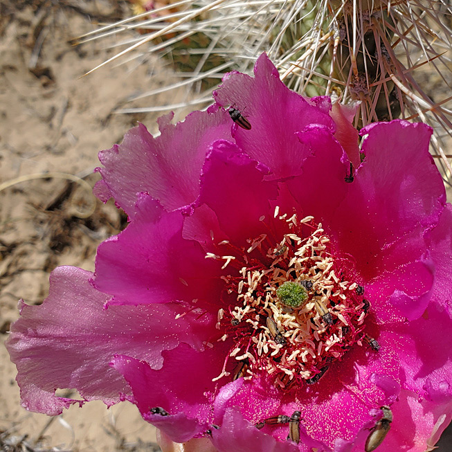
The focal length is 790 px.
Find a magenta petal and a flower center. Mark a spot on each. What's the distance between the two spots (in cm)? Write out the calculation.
Magenta petal: at (84, 342), depth ≈ 12.6 cm
Flower center: at (289, 304), depth ≈ 13.4 cm
Difference in the image plane ≈ 3.3 cm
Depth difference = 13.4 - 12.6 = 0.8 cm
Straight-line distance = √(difference in the image plane² + depth difference²) = √(3.3² + 0.8²) = 3.4 cm
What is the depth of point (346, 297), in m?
0.14
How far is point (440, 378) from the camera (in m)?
0.12
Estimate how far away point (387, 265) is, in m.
0.14
